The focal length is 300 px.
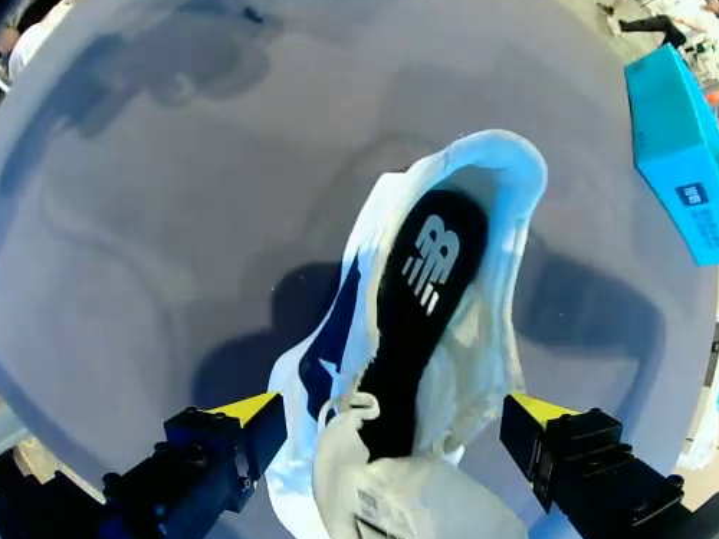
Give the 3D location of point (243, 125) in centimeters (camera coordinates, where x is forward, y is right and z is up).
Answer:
(20.9, -9.4, 11.4)

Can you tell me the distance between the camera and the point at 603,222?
27.1 centimetres

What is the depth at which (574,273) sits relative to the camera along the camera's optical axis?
25.6 cm

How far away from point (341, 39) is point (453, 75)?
0.115m

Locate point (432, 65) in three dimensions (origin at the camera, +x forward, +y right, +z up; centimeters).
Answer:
(24.1, 6.4, 20.2)

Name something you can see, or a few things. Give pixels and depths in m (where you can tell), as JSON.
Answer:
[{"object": "dark table", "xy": [133, 193]}, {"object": "white sneaker", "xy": [501, 270], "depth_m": 0.145}]

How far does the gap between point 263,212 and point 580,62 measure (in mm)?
504

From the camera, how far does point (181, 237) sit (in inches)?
7.74

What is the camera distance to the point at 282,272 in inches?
8.21

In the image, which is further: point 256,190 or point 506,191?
point 256,190

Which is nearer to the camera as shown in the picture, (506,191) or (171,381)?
(506,191)

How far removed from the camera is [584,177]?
0.269 metres

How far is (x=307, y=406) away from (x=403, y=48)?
0.311 m

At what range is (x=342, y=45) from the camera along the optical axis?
0.744 feet

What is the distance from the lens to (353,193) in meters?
0.221

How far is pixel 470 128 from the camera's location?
0.243m

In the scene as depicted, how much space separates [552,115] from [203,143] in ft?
1.179

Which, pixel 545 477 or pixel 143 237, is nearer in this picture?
pixel 545 477
